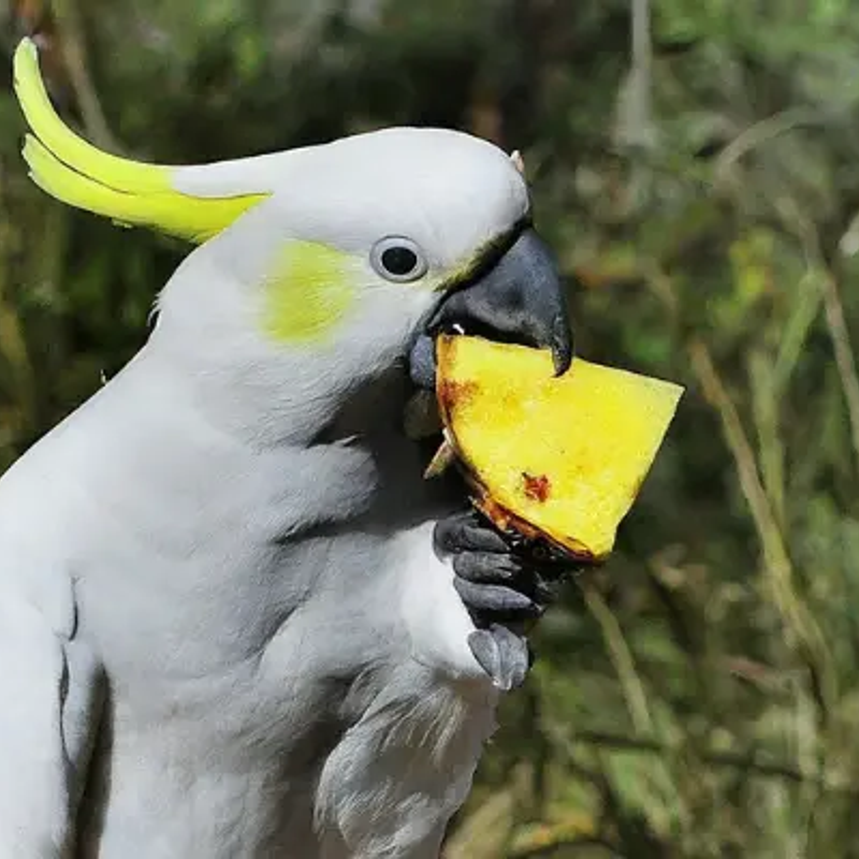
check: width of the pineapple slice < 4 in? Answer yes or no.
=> Yes.
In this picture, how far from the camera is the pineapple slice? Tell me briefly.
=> Looks like 23.2 in.
